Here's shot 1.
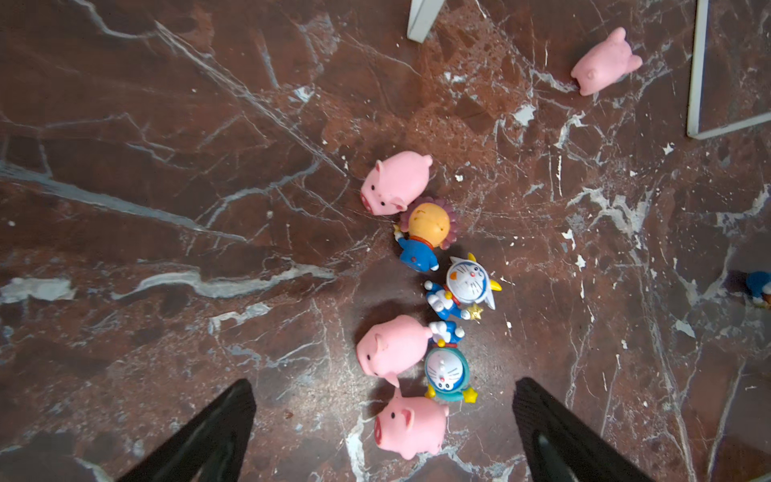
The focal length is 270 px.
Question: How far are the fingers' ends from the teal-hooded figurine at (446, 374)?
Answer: 9.1 centimeters

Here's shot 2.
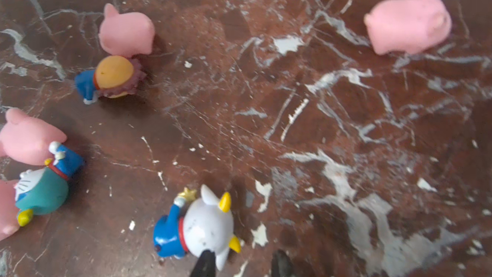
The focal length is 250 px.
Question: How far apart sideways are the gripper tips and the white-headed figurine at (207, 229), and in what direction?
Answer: left by 1.6 centimeters

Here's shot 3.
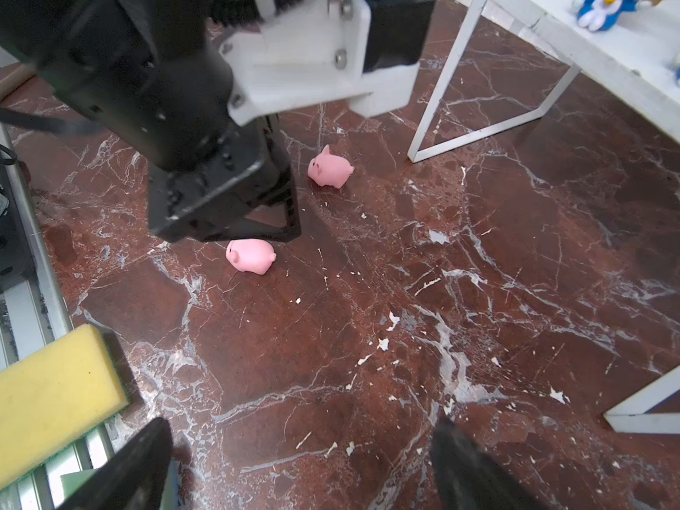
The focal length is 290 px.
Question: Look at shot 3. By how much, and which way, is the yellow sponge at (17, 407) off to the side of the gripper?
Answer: left by 19.9 centimeters

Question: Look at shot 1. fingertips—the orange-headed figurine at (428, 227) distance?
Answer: 10.2 centimeters

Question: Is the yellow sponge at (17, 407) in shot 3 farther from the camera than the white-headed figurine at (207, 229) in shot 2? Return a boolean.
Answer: true

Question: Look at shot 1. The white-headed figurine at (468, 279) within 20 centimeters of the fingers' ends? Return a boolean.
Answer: true

